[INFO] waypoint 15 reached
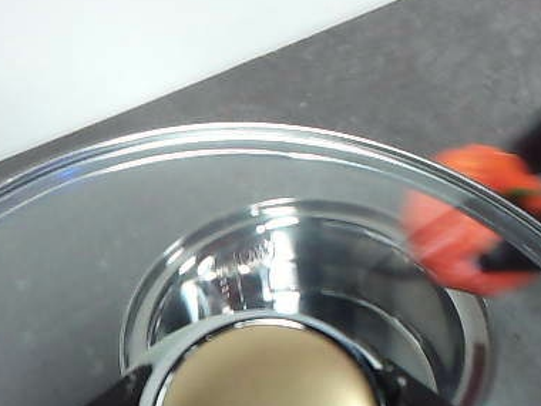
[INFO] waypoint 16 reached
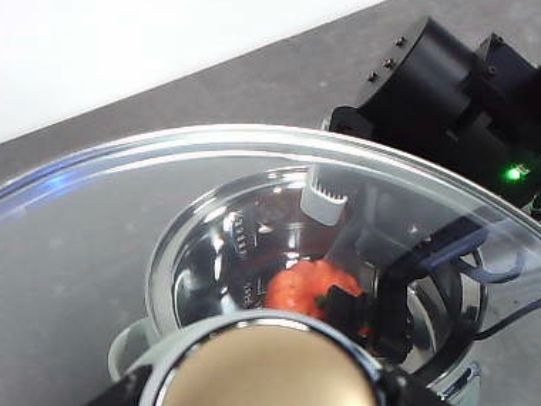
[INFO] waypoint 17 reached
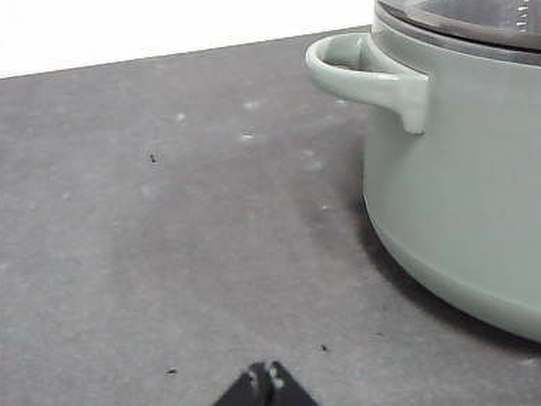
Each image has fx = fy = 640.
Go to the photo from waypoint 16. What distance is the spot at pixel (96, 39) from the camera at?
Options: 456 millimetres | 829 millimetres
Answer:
829 millimetres
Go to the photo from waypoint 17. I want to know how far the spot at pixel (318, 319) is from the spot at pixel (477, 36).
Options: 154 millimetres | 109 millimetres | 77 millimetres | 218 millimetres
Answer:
154 millimetres
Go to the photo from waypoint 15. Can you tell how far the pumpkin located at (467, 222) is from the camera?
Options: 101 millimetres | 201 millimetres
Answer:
201 millimetres
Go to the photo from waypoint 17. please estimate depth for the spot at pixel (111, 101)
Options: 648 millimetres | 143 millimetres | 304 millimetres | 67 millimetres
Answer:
648 millimetres
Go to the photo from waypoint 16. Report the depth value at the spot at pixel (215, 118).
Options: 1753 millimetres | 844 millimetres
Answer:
844 millimetres
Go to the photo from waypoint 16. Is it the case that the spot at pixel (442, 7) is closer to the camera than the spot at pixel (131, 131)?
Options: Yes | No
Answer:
No
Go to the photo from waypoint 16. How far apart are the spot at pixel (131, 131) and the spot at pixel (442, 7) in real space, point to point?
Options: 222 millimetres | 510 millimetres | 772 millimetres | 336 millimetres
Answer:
510 millimetres
